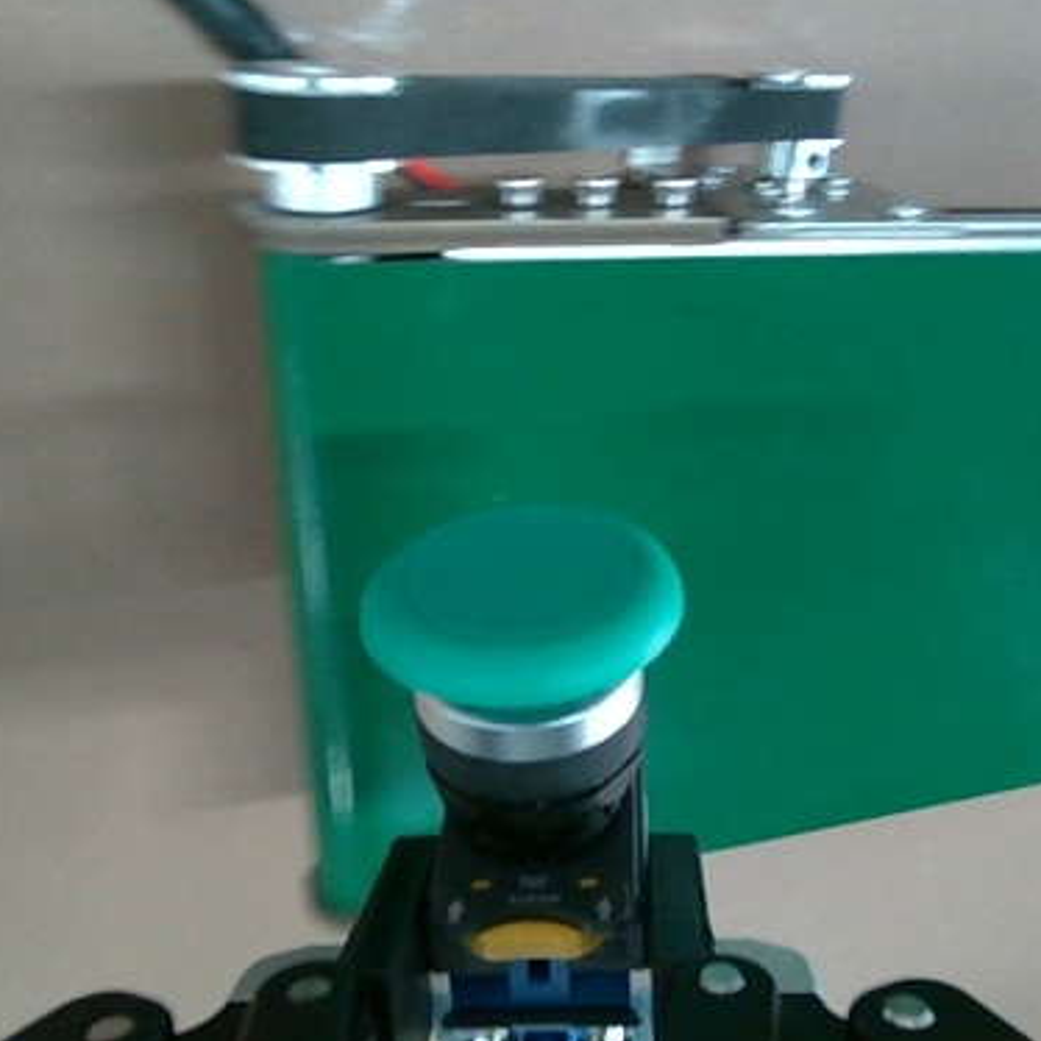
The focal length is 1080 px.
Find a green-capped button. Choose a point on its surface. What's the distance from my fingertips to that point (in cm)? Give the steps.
Where the fingertips would meet: at (544, 898), depth: about 16.4 cm
Green-capped button: at (521, 610), depth: about 13.1 cm
Forward = object depth - fingertip depth = 13.1 - 16.4 = -3.3 cm
Right of the fingertips: about -0.1 cm
Down from the fingertips: about -4.8 cm
Distance = sqrt(forward^2 + right^2 + down^2) = sqrt((-3.3)^2 + (-0.1)^2 + (-4.8)^2) = 5.8 cm
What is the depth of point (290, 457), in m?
0.19
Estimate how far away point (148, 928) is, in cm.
30.9
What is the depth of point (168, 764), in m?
0.29
